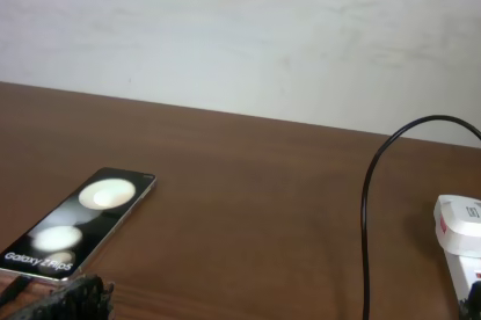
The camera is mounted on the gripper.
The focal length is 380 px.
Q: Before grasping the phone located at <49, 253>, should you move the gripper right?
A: no
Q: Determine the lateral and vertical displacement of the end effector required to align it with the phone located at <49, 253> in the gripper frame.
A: 20.8 cm to the left, 13.7 cm down
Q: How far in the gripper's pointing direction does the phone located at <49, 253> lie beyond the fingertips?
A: 18.6 cm
